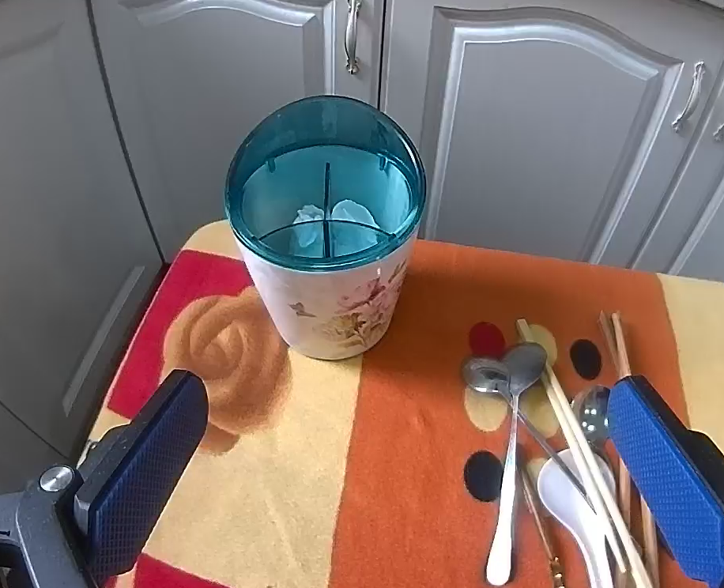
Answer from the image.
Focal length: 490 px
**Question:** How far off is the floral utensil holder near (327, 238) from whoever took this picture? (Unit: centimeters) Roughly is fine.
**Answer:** 31 centimeters.

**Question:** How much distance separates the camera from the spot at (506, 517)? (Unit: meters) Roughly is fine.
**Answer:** 0.27 meters.

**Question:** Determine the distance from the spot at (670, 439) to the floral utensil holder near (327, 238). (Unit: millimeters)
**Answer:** 252 millimeters.

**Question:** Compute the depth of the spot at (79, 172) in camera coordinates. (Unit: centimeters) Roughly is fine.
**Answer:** 67 centimeters.

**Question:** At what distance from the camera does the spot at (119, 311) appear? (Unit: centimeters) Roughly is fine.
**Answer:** 86 centimeters.

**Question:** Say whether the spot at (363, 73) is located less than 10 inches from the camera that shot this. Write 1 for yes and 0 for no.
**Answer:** 0

